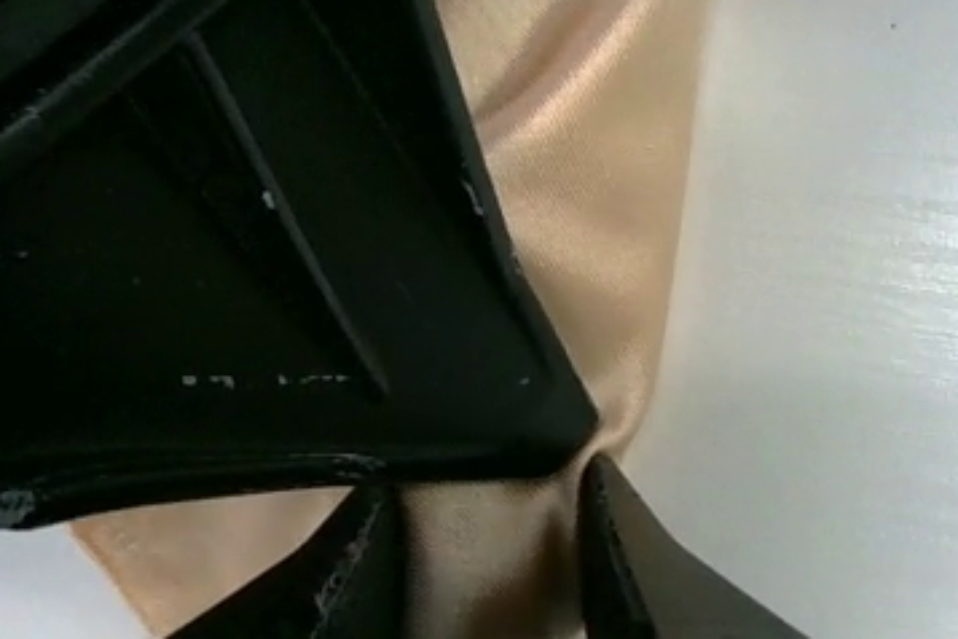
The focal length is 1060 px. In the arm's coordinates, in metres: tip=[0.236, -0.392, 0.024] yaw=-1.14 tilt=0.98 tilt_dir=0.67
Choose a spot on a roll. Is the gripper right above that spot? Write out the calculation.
Roll: at (562, 1)
Going straight down, the gripper lands at: (486, 485)
Error right in the image ≈ 0.012 m
Error up in the image ≈ 0.067 m
Image right, in the arm's axes = (cos(yaw), sin(yaw)) = (cos(-1.14), sin(-1.14)) = (0.418, -0.909)
Image up, in the arm's axes = (-sin(yaw), cos(yaw)) = (0.909, 0.418)
Move = error right * image right + error up * image up = 0.012 * (0.418, -0.909) + 0.067 * (0.909, 0.418) = (0.066, 0.017) m
Goal = tip + move = (0.236, -0.392) + (0.066, 0.017) = (0.302, -0.375) m
Distance to move = sqrt(0.066^2 + 0.017^2) = 0.068 m
Lined up (within 0.02 m)? 0.068 >= 0.02, so no
